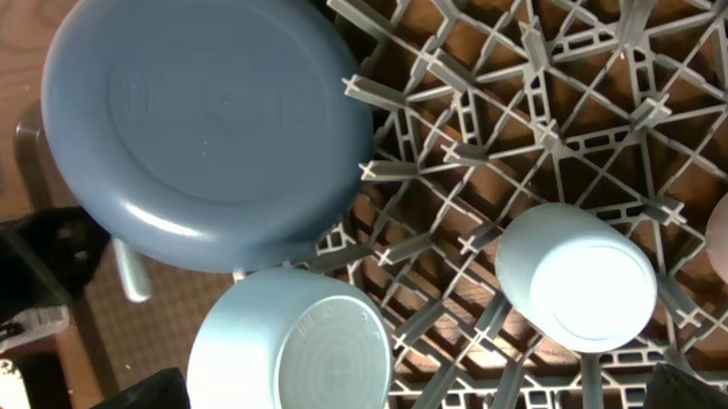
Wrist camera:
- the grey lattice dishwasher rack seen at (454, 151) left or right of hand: right
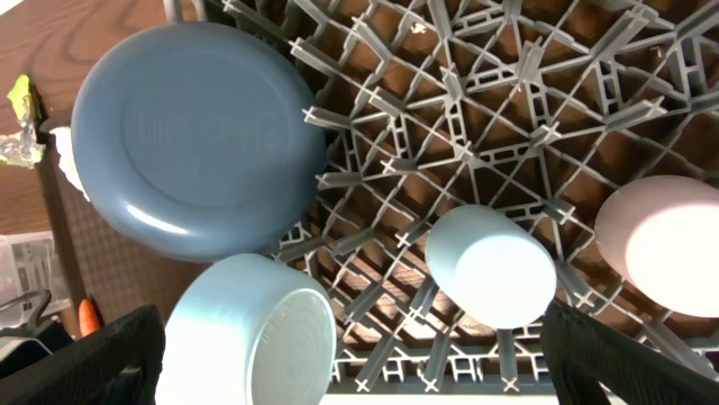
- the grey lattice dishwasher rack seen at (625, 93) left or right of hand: right
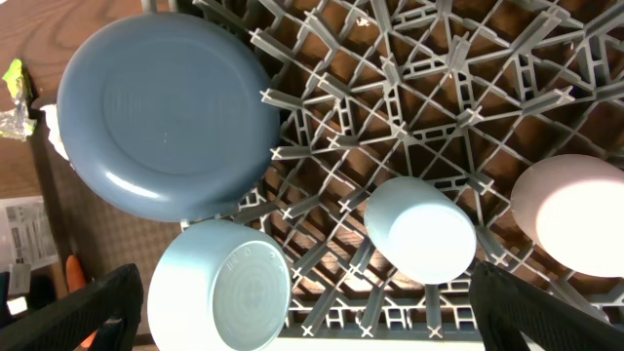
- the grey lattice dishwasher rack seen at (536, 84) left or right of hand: right
